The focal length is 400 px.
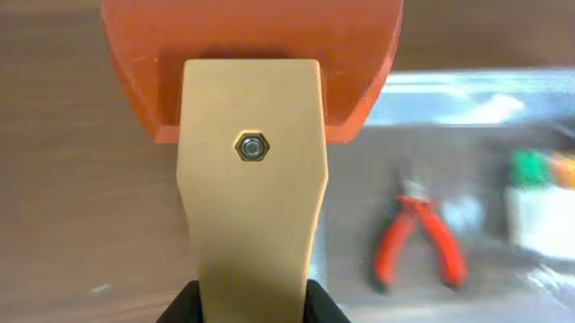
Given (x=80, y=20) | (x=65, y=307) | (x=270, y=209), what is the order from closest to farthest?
(x=270, y=209) < (x=65, y=307) < (x=80, y=20)

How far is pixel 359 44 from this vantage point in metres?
0.092

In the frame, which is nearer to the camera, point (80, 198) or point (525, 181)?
point (80, 198)

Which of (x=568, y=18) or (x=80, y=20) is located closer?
(x=80, y=20)

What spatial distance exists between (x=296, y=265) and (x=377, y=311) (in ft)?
0.955

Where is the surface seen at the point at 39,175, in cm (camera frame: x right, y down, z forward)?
(-20.0, 1.1, 30.2)

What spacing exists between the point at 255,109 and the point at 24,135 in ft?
1.000

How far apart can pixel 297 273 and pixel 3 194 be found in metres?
0.316

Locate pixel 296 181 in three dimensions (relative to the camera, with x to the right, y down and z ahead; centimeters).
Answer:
(0.1, 0.4, 7.8)

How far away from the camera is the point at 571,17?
405 mm

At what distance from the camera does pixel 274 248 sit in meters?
0.076

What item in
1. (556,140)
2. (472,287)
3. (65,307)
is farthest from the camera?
(556,140)

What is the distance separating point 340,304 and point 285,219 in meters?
0.283

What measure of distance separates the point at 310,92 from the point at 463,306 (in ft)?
1.110

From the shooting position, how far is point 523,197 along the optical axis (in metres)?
0.365

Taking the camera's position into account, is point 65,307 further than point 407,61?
No

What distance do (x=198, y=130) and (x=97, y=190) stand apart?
271 millimetres

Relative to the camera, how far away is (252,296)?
3.03 inches

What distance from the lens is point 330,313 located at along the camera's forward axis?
0.075 metres

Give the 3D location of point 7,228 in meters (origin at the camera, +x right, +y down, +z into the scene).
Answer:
(-0.221, 0.054, 0.293)

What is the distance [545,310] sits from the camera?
1.197ft

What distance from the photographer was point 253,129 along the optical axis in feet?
0.257

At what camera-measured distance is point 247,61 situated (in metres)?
0.084
